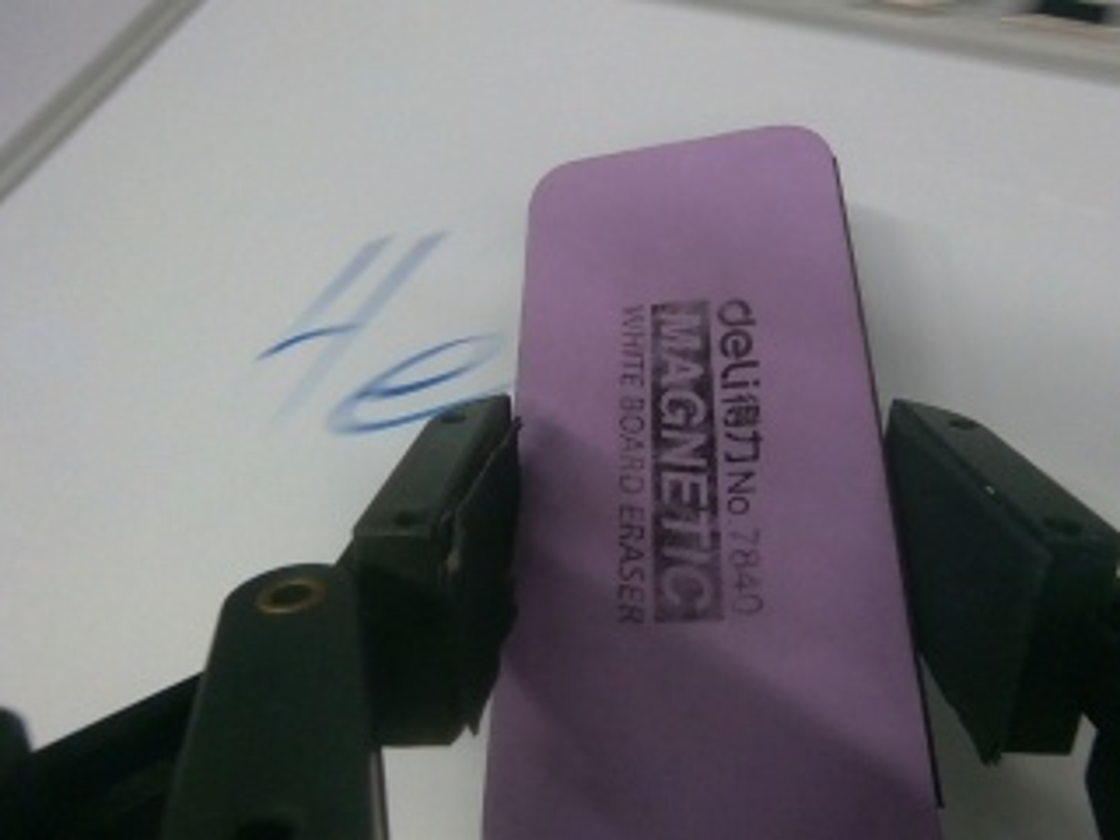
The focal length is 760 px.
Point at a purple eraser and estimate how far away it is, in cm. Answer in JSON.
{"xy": [708, 712], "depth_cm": 7.8}
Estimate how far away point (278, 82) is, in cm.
20.7
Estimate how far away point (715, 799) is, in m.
0.07
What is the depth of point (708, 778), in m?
0.07
